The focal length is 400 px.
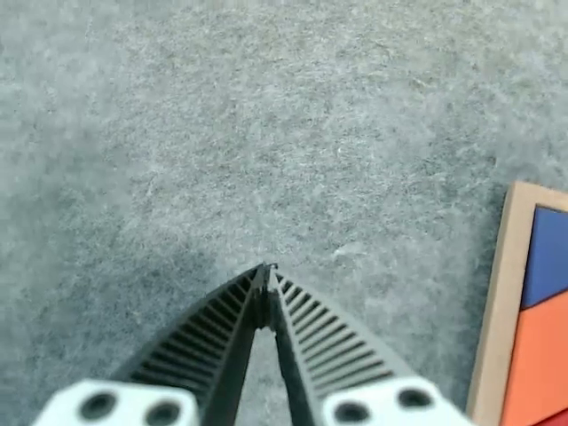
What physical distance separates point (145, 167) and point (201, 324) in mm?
133

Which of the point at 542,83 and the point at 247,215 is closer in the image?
the point at 247,215

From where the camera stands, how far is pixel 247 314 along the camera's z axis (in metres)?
0.110

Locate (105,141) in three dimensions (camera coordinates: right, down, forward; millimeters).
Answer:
(-97, -38, 219)

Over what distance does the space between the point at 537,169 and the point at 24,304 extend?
0.827ft

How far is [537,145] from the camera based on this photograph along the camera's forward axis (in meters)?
0.206

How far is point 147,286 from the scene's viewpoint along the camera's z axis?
18.4 centimetres

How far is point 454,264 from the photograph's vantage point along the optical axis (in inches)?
7.11

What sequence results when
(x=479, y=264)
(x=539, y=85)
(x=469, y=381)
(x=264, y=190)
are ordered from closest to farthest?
(x=469, y=381) < (x=479, y=264) < (x=264, y=190) < (x=539, y=85)

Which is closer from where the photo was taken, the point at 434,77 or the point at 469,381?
the point at 469,381

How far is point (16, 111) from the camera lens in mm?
230

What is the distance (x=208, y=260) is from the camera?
188 mm

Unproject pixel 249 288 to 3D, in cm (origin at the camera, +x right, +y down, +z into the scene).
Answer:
(-1.0, 2.3, 11.9)

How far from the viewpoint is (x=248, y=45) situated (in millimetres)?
247

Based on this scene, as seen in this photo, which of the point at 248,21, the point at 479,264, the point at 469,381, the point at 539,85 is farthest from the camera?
the point at 248,21

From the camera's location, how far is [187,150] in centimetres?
21.6

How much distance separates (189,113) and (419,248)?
142 millimetres

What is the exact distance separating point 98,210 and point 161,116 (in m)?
0.063

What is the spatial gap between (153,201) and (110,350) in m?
0.072

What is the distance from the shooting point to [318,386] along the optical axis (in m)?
0.078

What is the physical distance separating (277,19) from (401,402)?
0.242 meters

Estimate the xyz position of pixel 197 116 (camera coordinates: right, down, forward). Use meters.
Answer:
(-0.048, -0.053, 0.225)

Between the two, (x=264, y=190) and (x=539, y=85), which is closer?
(x=264, y=190)
